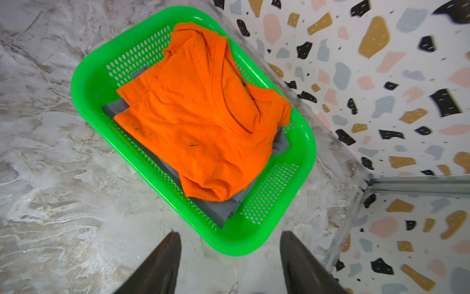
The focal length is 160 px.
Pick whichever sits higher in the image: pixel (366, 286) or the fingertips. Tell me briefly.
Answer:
In the image, the fingertips appear higher than pixel (366, 286).
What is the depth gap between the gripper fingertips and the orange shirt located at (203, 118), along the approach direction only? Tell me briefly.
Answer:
22.5 cm or so.
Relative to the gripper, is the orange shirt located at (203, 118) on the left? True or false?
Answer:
True.
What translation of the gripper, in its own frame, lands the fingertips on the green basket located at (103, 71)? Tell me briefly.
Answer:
You'd move 20.1 cm left, 7.0 cm up and 21.2 cm forward.
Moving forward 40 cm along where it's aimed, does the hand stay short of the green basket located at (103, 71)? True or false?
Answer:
False.
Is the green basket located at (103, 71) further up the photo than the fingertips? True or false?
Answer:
True.
